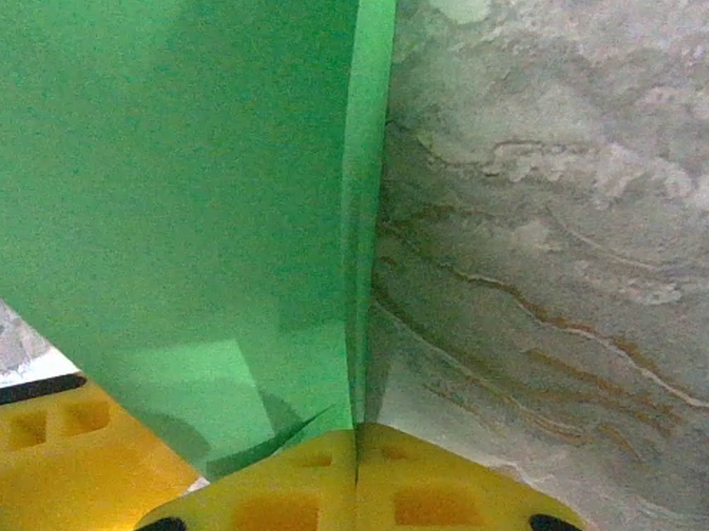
<question>is the spot at (626, 299) further away than 4 inches from cam
[A] Yes
[B] No</question>
<answer>[B]</answer>
<question>If I'm looking through this camera, how far away is the spot at (639, 487)? Give it in inches. A rough figure will do.</question>
<answer>3 inches</answer>
<question>Give the depth of the spot at (404, 299) relative to the camera.
[A] 10 inches
[B] 4 inches
[C] 7 inches</question>
<answer>[B]</answer>
<question>How far off is the spot at (662, 495) from whoever took this picture?
[A] 3 inches
[B] 5 inches</question>
<answer>[A]</answer>
<question>Estimate the distance from the camera to the spot at (626, 292). Give it in inches. A rough figure will do.</question>
<answer>3 inches</answer>
<question>Could you estimate how far the spot at (675, 503) is from the camera?
[A] 8 inches
[B] 3 inches
[C] 2 inches
[D] 5 inches</question>
<answer>[B]</answer>
<question>What's the distance from my viewpoint to the spot at (590, 235)?
[A] 3 inches
[B] 6 inches</question>
<answer>[A]</answer>
